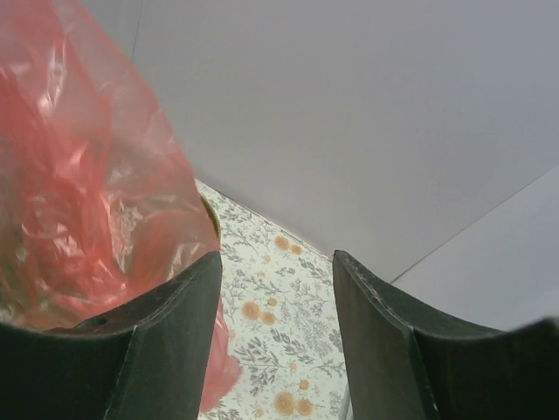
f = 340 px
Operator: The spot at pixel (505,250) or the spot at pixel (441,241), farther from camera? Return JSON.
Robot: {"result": "spot at pixel (441,241)"}
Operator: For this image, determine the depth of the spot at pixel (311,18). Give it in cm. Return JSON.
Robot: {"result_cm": 58.2}
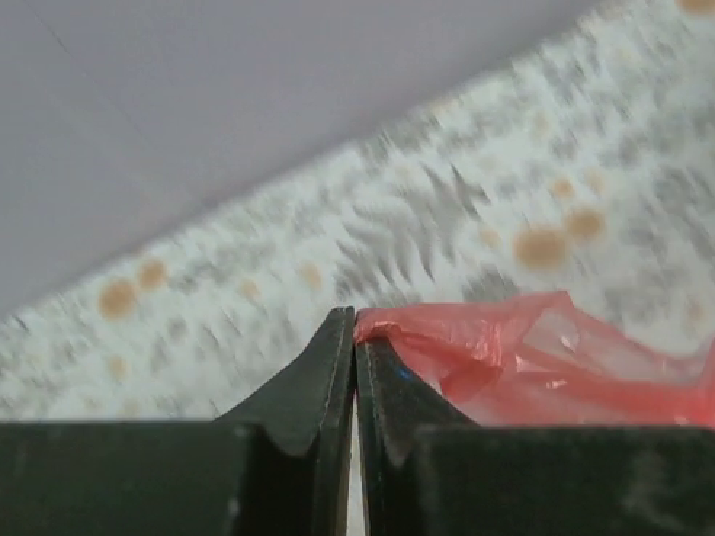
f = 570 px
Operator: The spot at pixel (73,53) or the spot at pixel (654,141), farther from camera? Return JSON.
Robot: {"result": "spot at pixel (654,141)"}
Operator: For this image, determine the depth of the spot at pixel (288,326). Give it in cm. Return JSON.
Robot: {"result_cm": 48.6}
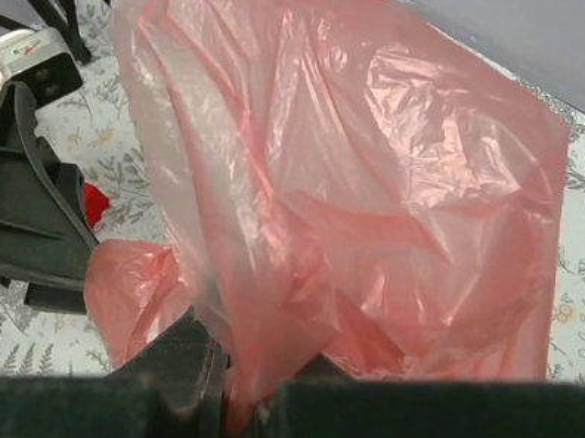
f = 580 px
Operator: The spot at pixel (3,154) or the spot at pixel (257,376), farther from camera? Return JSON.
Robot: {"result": "spot at pixel (3,154)"}
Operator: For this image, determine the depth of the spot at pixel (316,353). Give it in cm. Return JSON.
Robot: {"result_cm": 9.1}
